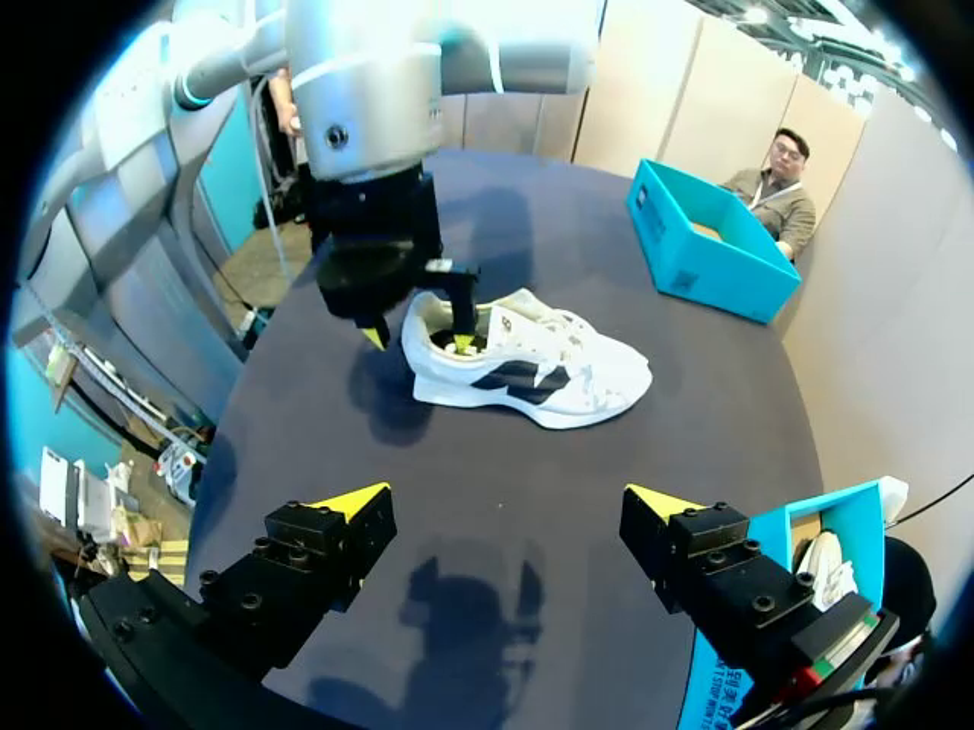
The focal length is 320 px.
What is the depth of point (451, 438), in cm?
34.7
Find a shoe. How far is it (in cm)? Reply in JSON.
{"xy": [536, 361], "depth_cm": 30.9}
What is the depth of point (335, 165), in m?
0.14
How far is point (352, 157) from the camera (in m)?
0.14
